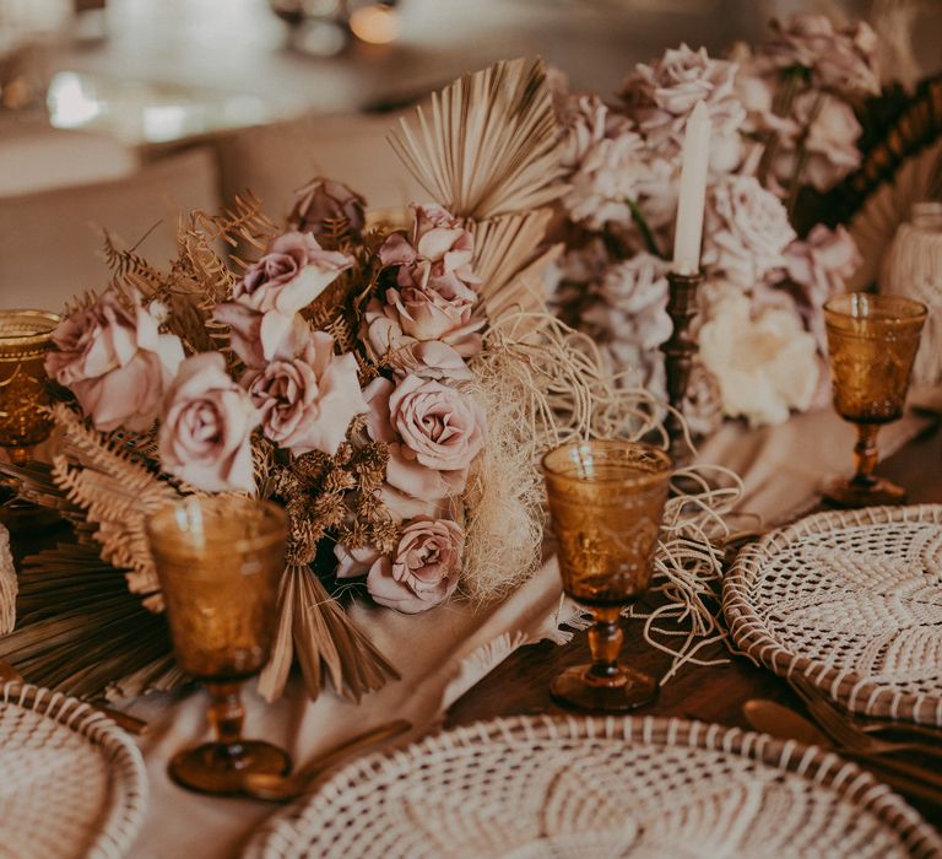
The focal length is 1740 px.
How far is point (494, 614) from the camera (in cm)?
116.0
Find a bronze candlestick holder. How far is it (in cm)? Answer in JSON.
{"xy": [678, 355], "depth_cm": 135.4}
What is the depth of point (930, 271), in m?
1.61
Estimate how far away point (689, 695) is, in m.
1.08
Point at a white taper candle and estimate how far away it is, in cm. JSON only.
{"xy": [692, 192], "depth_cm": 131.2}
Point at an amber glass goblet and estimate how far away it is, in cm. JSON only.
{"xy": [221, 621], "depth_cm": 98.0}
